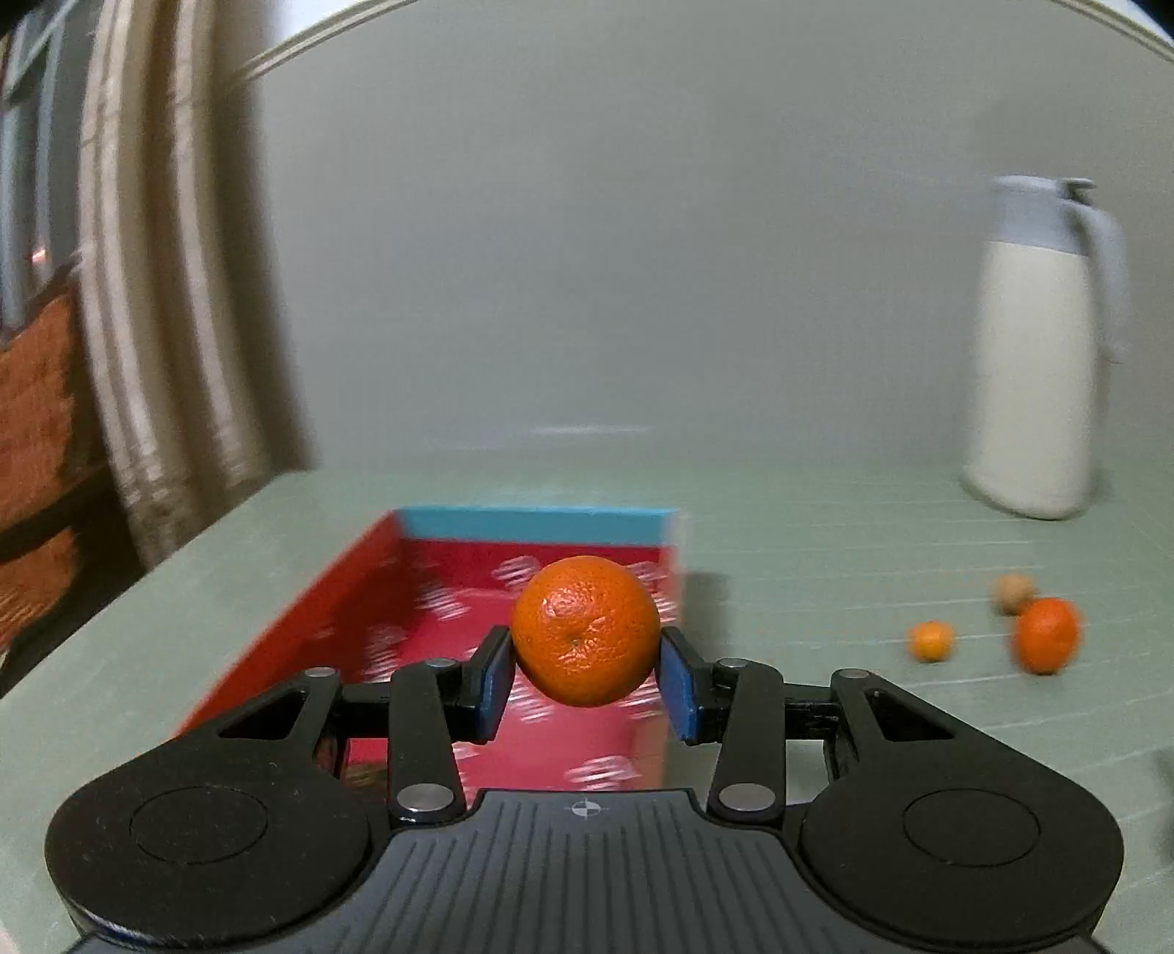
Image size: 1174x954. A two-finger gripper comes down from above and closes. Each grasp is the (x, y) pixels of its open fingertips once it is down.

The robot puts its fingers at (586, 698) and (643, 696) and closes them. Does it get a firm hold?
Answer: No

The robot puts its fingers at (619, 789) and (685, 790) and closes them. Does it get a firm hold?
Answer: Yes

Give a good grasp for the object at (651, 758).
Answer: [[610, 785], [696, 792]]

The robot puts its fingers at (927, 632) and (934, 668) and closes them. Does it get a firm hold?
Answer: Yes

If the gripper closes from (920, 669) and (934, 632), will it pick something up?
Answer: Yes

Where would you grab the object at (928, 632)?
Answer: [[884, 636], [971, 660]]

